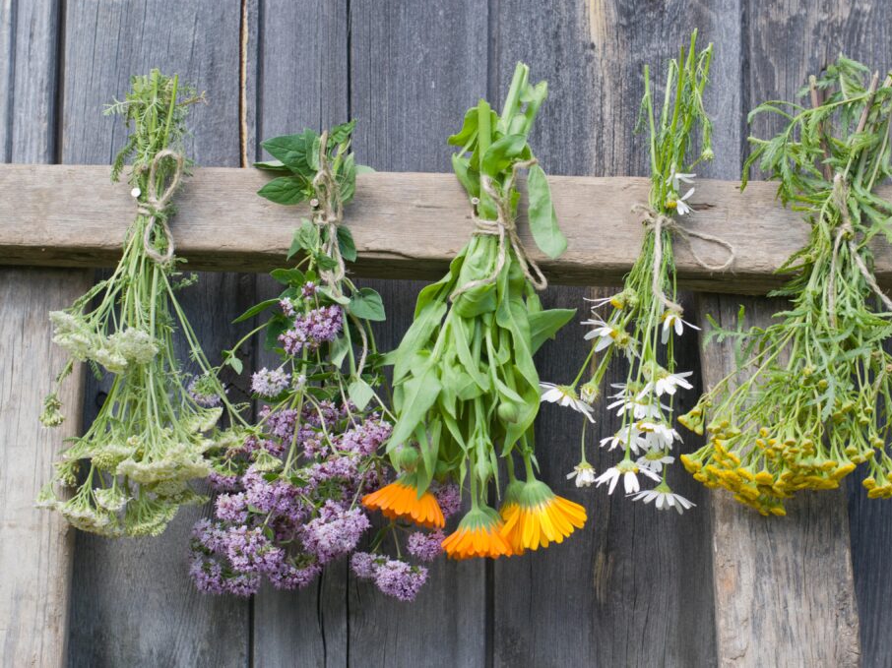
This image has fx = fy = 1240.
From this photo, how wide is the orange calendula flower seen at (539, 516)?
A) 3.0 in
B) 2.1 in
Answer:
B
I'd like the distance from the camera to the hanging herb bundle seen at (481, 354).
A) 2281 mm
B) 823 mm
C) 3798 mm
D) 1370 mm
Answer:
B
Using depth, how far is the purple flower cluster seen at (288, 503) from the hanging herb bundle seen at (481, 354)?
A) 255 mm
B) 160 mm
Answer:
B
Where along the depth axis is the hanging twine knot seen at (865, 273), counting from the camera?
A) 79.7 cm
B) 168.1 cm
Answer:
A
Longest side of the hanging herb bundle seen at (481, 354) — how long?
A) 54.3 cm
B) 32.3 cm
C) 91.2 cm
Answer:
B
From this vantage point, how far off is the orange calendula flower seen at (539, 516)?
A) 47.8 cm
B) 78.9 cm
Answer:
B
